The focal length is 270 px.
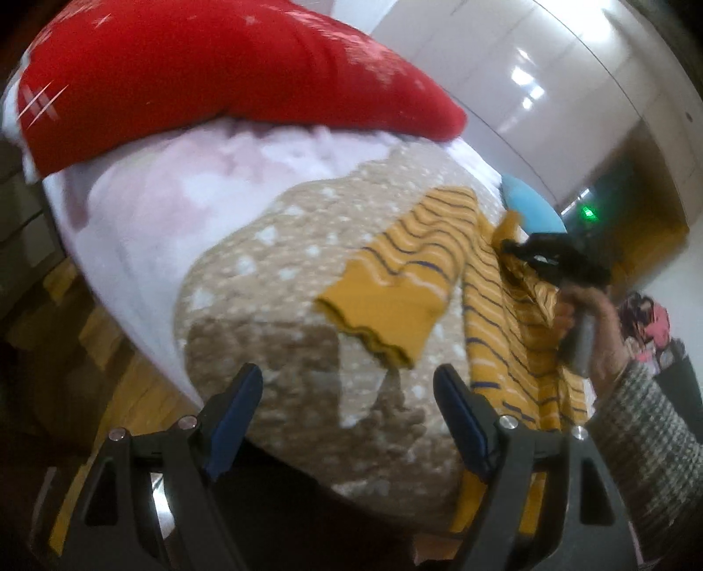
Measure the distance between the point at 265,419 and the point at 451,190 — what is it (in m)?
0.377

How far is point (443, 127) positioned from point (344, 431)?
2.447ft

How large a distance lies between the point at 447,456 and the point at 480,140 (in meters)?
2.200

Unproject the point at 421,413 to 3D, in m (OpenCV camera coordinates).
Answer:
(0.048, 0.079, 0.162)

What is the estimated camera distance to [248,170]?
192mm

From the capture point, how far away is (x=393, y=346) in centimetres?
14.2

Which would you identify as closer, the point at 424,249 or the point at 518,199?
the point at 424,249

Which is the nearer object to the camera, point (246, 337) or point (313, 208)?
point (246, 337)

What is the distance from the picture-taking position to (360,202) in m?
0.257

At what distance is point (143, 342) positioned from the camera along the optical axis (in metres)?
0.185

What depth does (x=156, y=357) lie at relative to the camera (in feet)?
0.584

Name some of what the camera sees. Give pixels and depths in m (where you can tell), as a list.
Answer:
- beige dotted blanket (273,281): 0.154 m
- red cushion (198,75)

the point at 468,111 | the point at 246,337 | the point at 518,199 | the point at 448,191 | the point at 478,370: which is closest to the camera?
the point at 246,337

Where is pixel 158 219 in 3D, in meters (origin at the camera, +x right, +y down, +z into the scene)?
(-0.122, -0.049, 0.139)

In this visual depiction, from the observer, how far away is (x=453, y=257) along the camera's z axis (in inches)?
8.43

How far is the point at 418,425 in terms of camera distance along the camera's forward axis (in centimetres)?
16.0

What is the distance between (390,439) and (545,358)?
262mm

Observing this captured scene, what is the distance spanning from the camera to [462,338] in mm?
220
